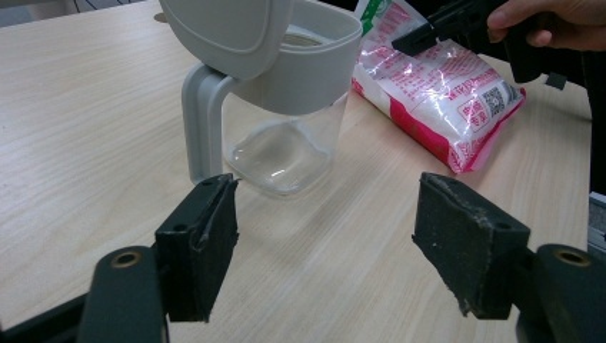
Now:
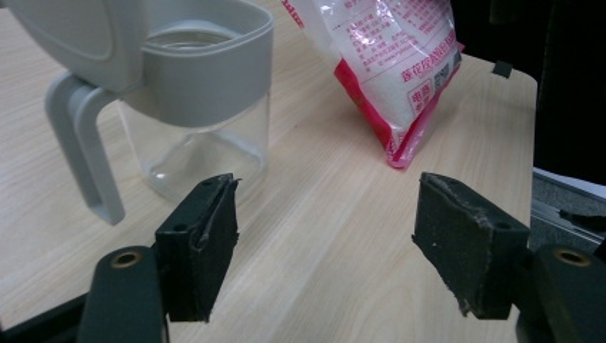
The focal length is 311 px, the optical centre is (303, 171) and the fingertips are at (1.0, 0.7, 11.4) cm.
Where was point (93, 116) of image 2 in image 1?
[221, 100]
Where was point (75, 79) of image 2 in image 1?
[207, 68]
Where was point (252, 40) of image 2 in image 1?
[343, 45]
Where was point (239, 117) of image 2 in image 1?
[317, 113]
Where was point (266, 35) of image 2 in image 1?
[354, 41]
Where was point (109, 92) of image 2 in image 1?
[236, 80]
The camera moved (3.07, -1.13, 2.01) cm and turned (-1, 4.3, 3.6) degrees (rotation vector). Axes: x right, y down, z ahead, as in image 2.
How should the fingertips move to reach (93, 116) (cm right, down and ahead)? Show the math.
Match in image 1: (221, 100)
Lens distortion: small
Corrected for the turn = (221, 100) rotated by (1, -4.3, -3.6) degrees = (190, 99)
Parallax in x = 190 - 93 = 97 px
Pixels from centre = 190 - 303 = -113 px
Depth = (focal length * move right - pixels from centre * move ahead) / parallax = (311 * 3.07 - (-113) * 2.01) / 97 = (954.77 - (-227.13)) / 97 = 1181.9 / 97 = 12.2 cm
Right of the camera = (x - centre x) * depth / focal length = (93 - 303) * 12.2 / 311 = -8.2 cm
Down from the camera = (y - centre y) * depth / focal length = (116 - 171) * 12.2 / 311 = -2.2 cm
Offset = (right, down, depth) - fingertips = (-8.2, -2.2, 12.2) - (1.0, 0.7, 11.4) = (-9.2, -2.9, 0.8) cm
Would closing now pinch that exact spot? no
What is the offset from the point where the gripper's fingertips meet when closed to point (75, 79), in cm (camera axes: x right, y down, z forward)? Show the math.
Match in image 1: (207, 68)
Lens distortion: small
Corrected for the turn = (207, 68) rotated by (1, -4.3, -3.6) degrees = (173, 66)
Parallax in x = 173 - 75 = 98 px
Pixels from centre = 173 - 303 = -130 px
Depth = (focal length * move right - pixels from centre * move ahead) / parallax = (311 * 3.07 - (-130) * 2.01) / 98 = (954.77 - (-261.3)) / 98 = 1216.07 / 98 = 12.4 cm
Right of the camera = (x - centre x) * depth / focal length = (75 - 303) * 12.4 / 311 = -9.1 cm
Down from the camera = (y - centre y) * depth / focal length = (79 - 171) * 12.4 / 311 = -3.7 cm
Offset = (right, down, depth) - fingertips = (-9.1, -3.7, 12.4) - (1.0, 0.7, 11.4) = (-10.1, -4.4, 1.0) cm
Would closing now pinch that exact spot? no
